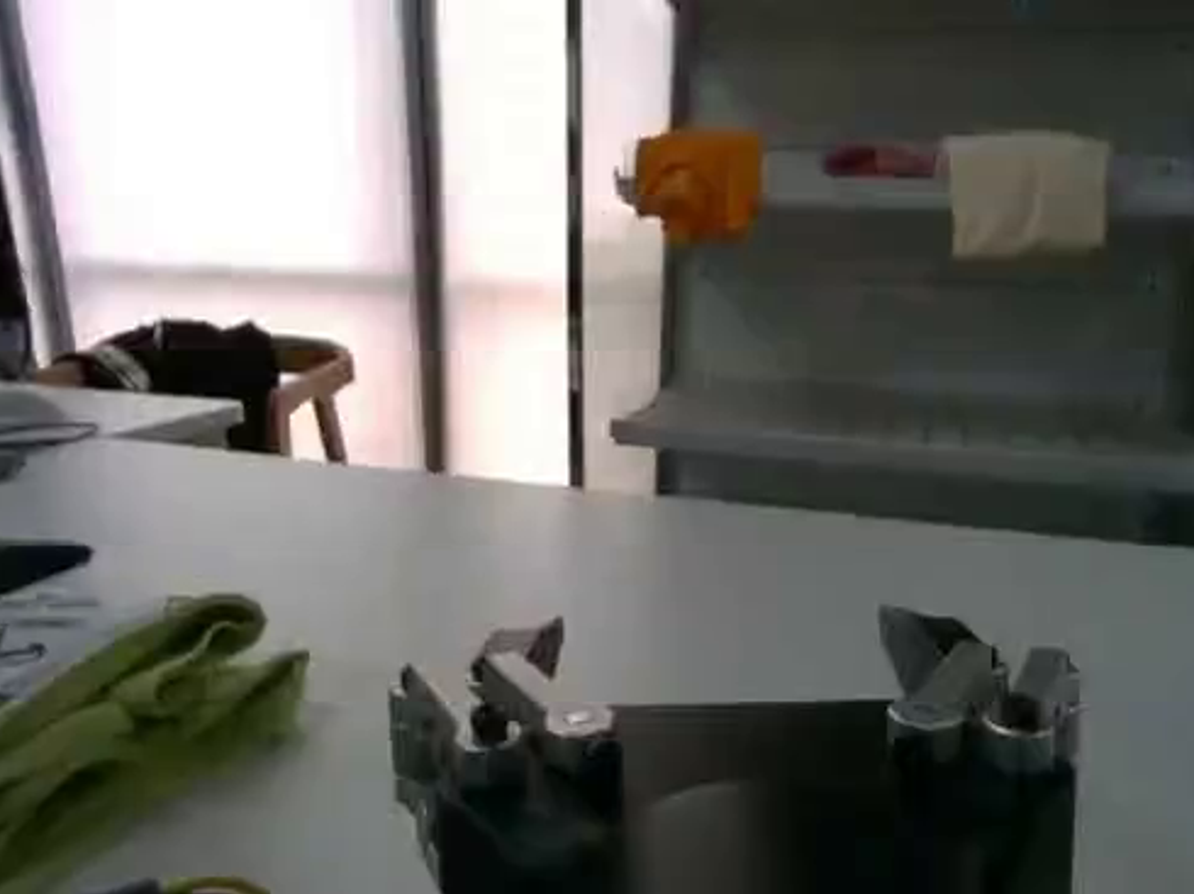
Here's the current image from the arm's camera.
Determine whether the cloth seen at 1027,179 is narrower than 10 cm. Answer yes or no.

No

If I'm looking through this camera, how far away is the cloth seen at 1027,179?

104.3 cm

